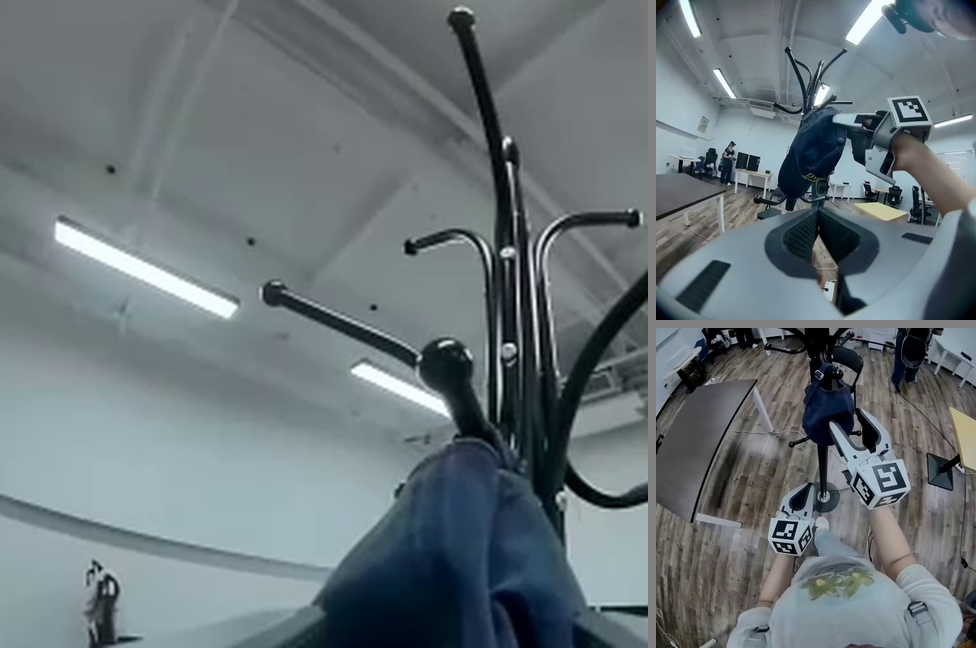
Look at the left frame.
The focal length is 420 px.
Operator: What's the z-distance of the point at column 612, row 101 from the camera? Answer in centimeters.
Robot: roughly 184.5 cm
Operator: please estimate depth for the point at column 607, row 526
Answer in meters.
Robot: roughly 2.809 m
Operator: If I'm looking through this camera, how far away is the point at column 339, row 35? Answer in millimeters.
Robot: roughly 1953 mm
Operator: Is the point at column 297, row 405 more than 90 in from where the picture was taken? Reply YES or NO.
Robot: YES
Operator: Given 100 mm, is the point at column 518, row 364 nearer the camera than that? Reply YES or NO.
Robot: NO
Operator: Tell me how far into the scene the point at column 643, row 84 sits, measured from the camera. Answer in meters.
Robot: roughly 1.713 m
